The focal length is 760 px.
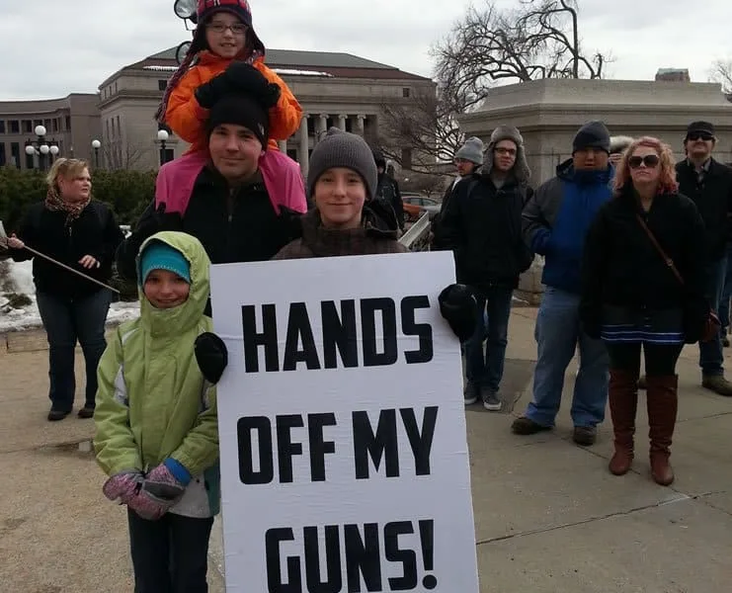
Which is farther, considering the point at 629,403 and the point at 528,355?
the point at 528,355

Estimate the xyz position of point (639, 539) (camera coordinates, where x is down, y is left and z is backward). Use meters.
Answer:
(1.12, -1.27, -3.50)

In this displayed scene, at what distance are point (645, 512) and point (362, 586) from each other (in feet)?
7.08

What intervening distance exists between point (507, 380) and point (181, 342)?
4.41 meters

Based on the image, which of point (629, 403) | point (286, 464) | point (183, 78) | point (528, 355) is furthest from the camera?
point (528, 355)

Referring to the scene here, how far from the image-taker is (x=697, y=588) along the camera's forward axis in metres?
3.09

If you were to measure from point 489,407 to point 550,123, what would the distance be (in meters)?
4.46

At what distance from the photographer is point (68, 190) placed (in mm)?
5590

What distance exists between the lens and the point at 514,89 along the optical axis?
30.9 ft

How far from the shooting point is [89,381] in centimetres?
580

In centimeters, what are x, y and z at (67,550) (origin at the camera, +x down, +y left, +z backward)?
(117, 138, -350)

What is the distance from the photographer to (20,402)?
6035mm

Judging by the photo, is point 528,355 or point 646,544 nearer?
point 646,544

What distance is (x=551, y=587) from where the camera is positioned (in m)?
3.11

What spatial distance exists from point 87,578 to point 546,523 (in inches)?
83.9

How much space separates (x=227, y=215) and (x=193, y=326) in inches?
17.6

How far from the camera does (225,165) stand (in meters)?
2.60

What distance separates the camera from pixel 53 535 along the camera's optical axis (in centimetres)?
365

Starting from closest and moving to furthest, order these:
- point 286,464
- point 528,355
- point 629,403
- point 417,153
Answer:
point 286,464 < point 629,403 < point 528,355 < point 417,153

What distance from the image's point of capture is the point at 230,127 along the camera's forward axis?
254cm

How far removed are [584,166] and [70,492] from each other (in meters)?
3.57

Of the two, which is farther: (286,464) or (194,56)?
(194,56)

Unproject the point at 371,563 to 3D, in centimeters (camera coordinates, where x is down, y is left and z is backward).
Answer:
(78, -2, -220)
